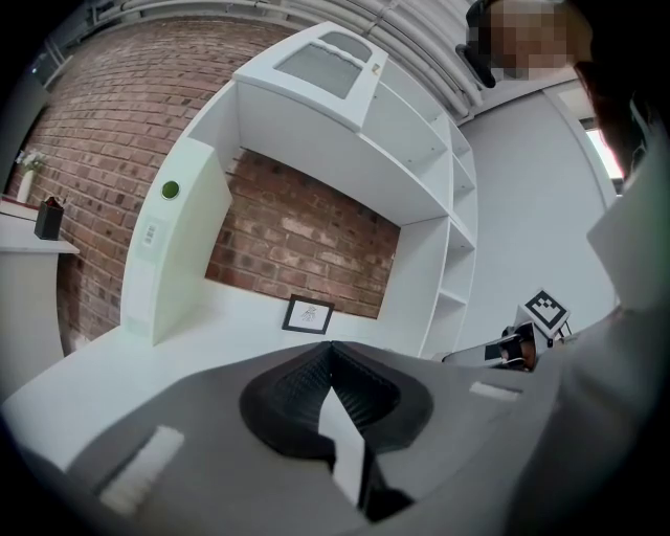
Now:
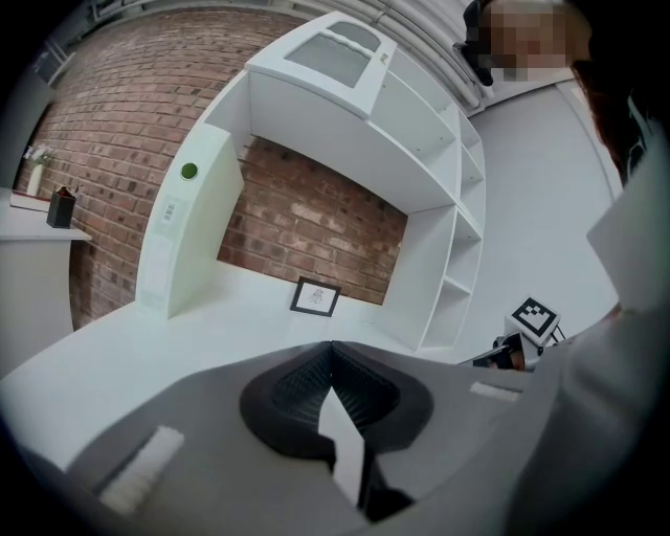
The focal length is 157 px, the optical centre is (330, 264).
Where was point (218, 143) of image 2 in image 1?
[201, 159]
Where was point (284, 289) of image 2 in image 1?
[275, 307]
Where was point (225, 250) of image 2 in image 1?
[213, 267]
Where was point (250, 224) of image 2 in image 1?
[239, 240]
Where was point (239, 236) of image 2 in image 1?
[228, 252]
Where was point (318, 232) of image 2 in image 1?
[310, 247]
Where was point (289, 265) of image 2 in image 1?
[280, 281]
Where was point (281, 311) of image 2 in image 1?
[272, 331]
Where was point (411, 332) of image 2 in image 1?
[409, 345]
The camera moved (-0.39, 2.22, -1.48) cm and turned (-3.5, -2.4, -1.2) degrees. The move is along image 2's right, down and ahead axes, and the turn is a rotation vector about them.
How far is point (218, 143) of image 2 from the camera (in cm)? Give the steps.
Same point in image 1: (201, 159)
Lens distortion: too large to triangulate
Estimated depth ≈ 18.1 cm
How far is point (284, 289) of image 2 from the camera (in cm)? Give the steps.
Same point in image 1: (275, 307)
Lens distortion: small
With the camera's turn undone = (275, 307) rotated by (3.5, 2.4, 1.2) degrees = (282, 295)
Shift in y = 295 - 289 = 6 px, too small to triangulate
Estimated depth ≈ 49.3 cm
